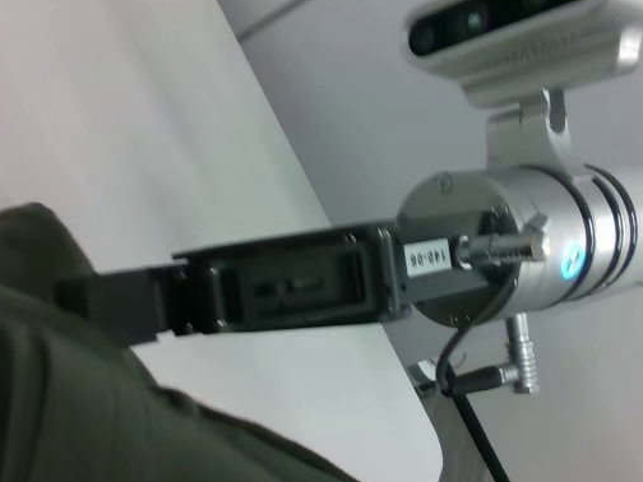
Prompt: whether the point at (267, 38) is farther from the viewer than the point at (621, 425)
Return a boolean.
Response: False

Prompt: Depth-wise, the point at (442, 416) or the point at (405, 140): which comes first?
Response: Closer: the point at (405, 140)

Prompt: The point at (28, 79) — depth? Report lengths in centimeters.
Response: 42.9 centimeters.

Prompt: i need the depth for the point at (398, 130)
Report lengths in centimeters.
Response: 70.2 centimeters from the camera.

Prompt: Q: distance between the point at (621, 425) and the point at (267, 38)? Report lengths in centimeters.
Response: Close to 234.6 centimeters.

